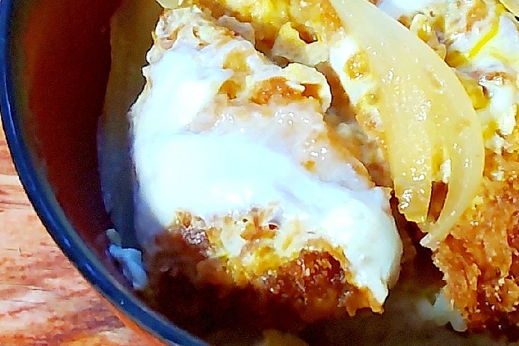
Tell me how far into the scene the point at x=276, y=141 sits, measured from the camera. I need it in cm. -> 22.5 cm
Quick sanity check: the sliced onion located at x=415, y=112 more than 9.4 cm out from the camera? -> Yes
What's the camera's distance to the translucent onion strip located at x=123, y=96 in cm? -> 25.4 cm
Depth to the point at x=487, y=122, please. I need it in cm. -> 22.7 cm
